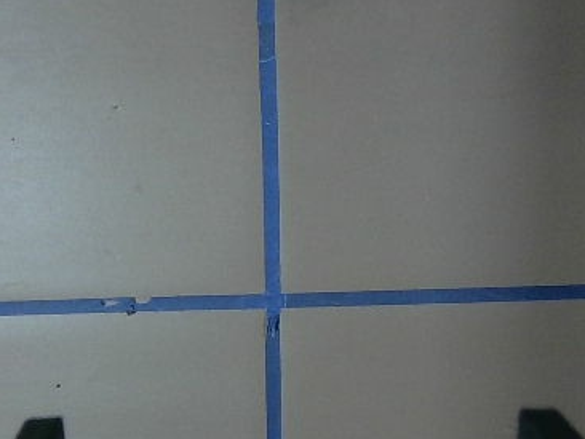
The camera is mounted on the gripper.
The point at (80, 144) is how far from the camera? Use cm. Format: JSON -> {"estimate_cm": 44.8}
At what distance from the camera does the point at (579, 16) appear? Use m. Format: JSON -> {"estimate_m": 0.443}
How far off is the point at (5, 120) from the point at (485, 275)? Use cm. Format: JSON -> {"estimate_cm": 31.6}
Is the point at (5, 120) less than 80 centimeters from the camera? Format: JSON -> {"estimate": true}
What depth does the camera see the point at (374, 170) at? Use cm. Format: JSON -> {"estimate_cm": 46.4}
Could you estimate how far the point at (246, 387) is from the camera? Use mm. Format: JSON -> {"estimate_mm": 503}
